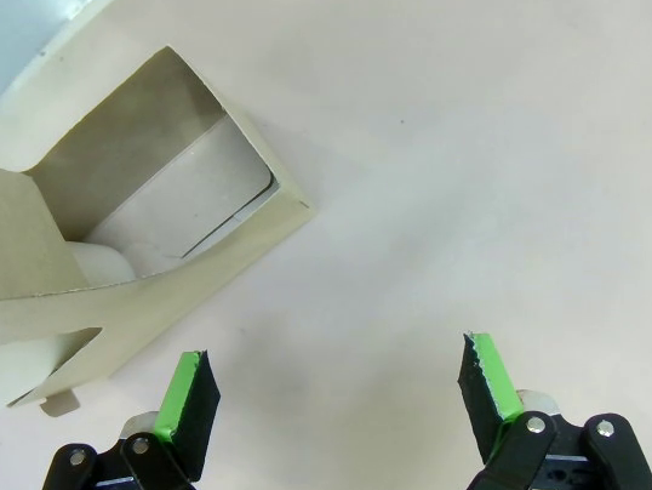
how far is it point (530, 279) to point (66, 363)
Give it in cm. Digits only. 24.0
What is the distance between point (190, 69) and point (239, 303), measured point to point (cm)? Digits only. 13.1
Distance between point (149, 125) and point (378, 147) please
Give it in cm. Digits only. 12.4
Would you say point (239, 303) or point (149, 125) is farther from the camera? point (239, 303)
